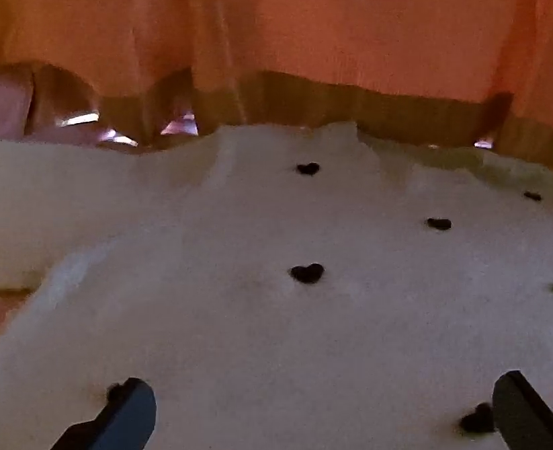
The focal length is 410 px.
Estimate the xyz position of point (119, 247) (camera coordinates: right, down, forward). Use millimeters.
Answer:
(-111, 14, 277)

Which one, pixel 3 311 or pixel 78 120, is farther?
pixel 78 120

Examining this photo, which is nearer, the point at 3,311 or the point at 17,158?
the point at 3,311

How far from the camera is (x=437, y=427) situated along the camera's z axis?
0.156 meters

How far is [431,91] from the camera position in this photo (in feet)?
1.214

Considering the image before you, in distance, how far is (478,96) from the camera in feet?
1.191

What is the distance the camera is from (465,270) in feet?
0.815

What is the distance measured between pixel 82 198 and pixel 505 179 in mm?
395

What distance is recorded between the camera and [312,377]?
0.187 m

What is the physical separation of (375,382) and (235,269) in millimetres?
115

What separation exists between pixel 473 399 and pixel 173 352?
0.493 ft

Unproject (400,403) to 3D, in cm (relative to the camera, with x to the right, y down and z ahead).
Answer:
(5.6, 8.1, 17.0)

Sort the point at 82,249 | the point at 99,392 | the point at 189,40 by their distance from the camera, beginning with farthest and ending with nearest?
the point at 189,40
the point at 82,249
the point at 99,392

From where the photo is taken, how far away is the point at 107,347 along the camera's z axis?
0.201 metres

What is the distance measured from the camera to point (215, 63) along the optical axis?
0.363 m

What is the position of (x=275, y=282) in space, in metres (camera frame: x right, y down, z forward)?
(-0.001, 0.034, 0.247)

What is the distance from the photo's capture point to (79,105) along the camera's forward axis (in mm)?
405

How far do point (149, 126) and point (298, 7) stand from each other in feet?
0.652

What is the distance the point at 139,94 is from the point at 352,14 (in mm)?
218

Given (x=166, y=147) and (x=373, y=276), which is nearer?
(x=373, y=276)

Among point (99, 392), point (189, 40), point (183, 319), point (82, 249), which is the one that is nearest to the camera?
point (99, 392)

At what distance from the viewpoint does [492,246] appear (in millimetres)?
271

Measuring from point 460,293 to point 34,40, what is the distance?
0.422 meters
